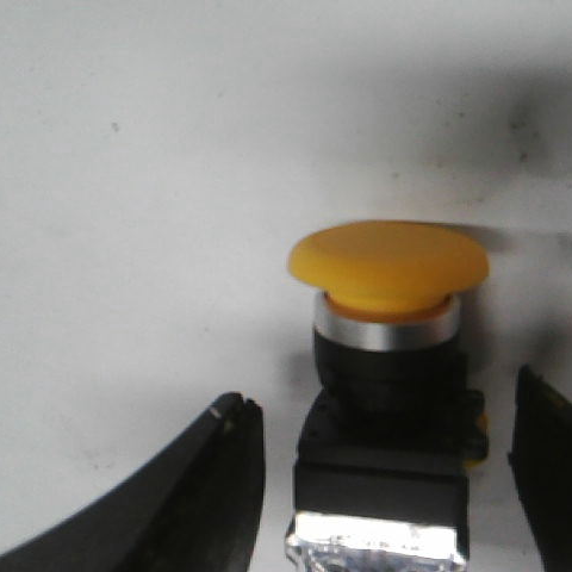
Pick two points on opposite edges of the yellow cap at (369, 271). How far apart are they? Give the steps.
True span ≈ 4.0 cm
Opposite edges: (290, 271), (487, 271)
Apparent span = 487 − 290 = 197 px
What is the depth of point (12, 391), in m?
0.15
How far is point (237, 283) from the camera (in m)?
0.14
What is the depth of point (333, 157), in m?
0.13
